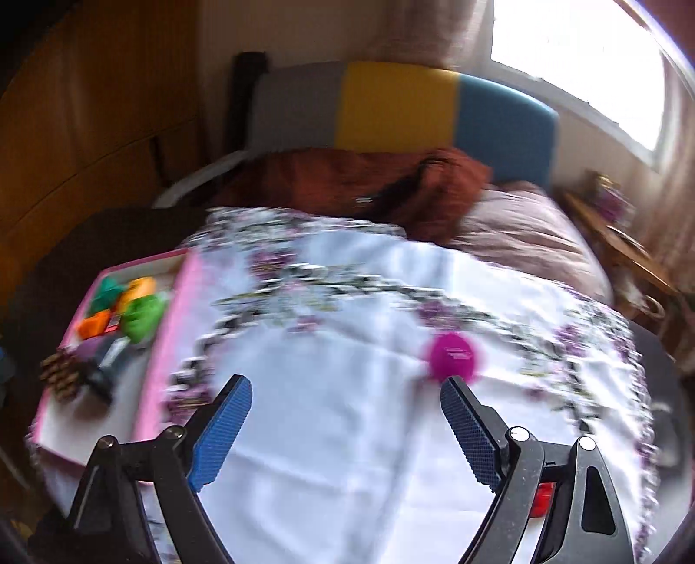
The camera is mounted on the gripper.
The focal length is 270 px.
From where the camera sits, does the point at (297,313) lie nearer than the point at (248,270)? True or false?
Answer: true
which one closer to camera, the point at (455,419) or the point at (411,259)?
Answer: the point at (455,419)
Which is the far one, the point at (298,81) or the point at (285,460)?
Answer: the point at (298,81)
